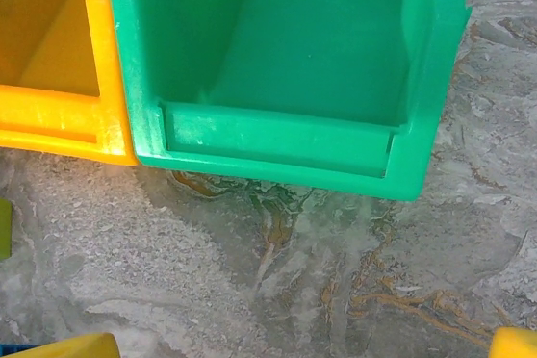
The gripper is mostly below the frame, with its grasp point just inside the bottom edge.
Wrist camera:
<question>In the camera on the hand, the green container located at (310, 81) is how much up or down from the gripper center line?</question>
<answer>Just 47mm up.</answer>
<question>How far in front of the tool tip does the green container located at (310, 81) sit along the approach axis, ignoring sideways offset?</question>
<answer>That'd be 147mm.</answer>
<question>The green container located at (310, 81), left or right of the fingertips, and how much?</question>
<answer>Approximately 4mm right.</answer>
